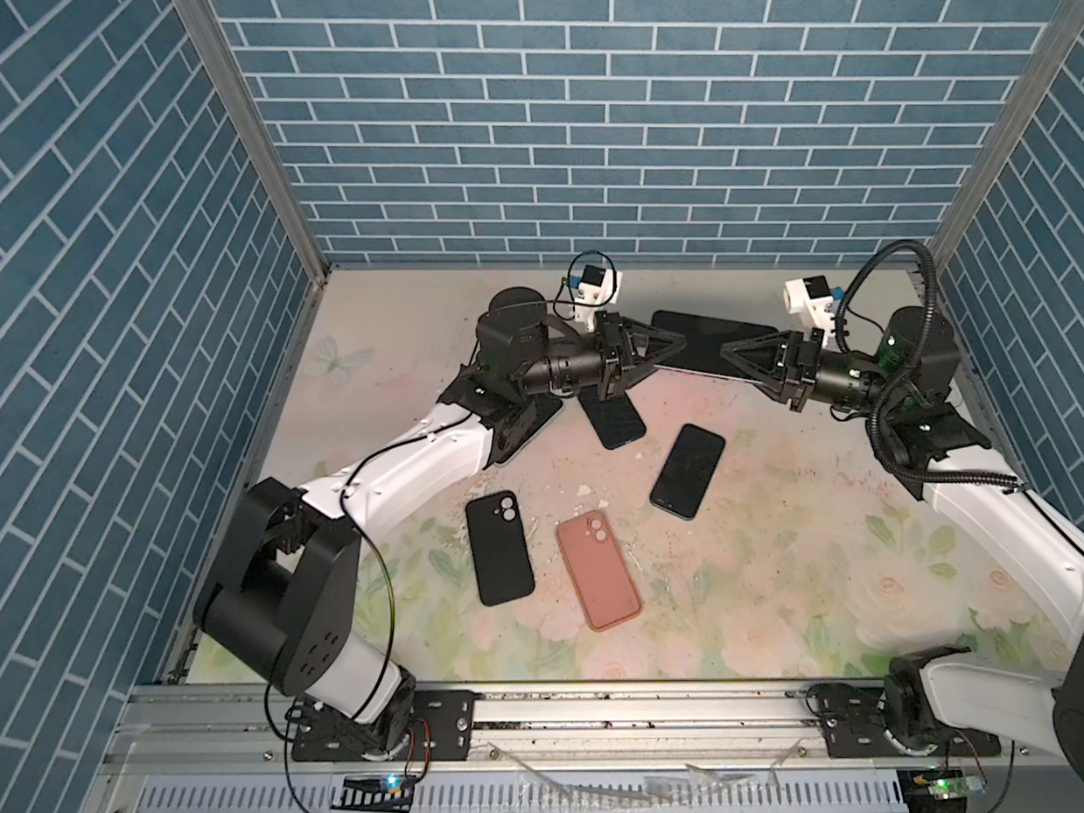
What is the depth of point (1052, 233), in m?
0.95
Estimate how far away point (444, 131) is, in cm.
104.3
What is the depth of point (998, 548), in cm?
52.3
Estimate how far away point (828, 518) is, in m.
0.92
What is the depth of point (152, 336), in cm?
80.8
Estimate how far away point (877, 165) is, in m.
1.10
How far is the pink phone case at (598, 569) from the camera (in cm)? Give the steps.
Actual size ~ 15.1 cm
Edge pixels: (578, 515), (619, 623)
Size in the image = sqrt((619 - 578)**2 + (623 - 515)**2) = 116 px
Focal length ~ 640 px
Distance = focal length * actual size / size in the image = 640 * 15.1 / 116 = 83.3 cm
